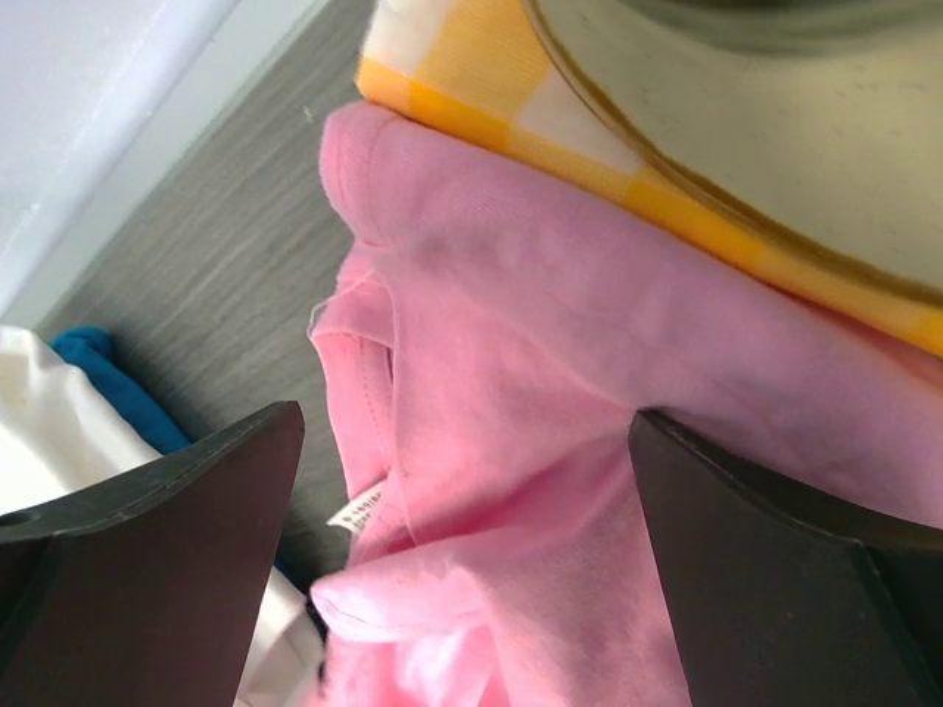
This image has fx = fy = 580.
* **the white label at pixel <351, 516> horizontal side vs hand:** left
* **the pink cloth at pixel <498, 330> horizontal offset from tool tip (centimetres; use signs: + is left):** -0.9
* **fingers to the pink cloth at pixel <498, 330> forward along the gripper's pointing direction (centimetres):** 1.4
